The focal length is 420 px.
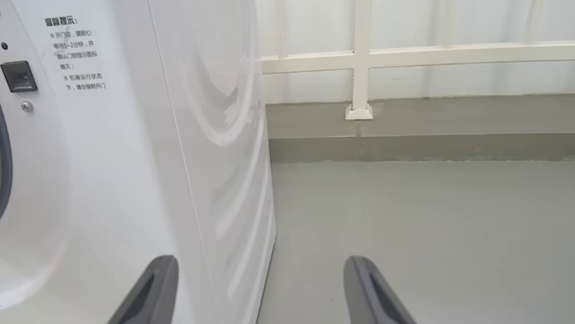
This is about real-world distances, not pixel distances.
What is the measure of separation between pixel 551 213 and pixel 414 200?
27.4 centimetres

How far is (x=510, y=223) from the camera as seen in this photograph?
900 mm

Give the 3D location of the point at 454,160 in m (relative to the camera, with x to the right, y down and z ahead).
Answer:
(0.432, 0.000, 1.152)

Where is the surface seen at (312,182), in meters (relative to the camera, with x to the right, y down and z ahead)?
(0.061, 0.055, 1.107)

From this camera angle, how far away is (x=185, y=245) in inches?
14.23

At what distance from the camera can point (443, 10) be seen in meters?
1.18

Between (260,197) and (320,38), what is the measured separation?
683 mm

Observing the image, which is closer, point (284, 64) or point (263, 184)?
point (263, 184)

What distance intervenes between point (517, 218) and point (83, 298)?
0.86m

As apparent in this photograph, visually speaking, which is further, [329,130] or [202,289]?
[329,130]

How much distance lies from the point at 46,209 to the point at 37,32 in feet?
0.54

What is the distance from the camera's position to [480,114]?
4.041ft

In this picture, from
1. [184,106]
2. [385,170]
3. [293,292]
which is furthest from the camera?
[385,170]

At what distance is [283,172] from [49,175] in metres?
0.84

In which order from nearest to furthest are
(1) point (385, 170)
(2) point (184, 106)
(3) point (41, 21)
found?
1. (3) point (41, 21)
2. (2) point (184, 106)
3. (1) point (385, 170)

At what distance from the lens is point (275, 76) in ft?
4.40

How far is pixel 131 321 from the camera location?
8.0 cm

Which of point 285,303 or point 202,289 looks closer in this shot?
point 202,289

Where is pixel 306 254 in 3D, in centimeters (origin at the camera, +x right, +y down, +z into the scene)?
(3.7, 18.8, 84.6)

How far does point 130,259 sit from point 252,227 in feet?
1.02

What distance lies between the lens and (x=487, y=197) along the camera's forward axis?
995mm

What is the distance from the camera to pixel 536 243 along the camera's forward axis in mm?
839

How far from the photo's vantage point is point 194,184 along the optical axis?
1.279 feet
